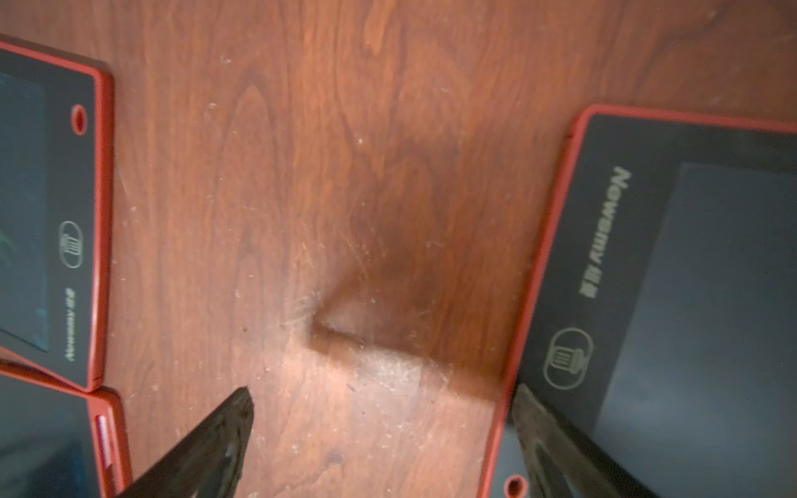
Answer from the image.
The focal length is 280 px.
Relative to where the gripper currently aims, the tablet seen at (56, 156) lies 14.2 centimetres to the left and 6.7 centimetres up.
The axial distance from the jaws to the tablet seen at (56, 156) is 5.8 centimetres.
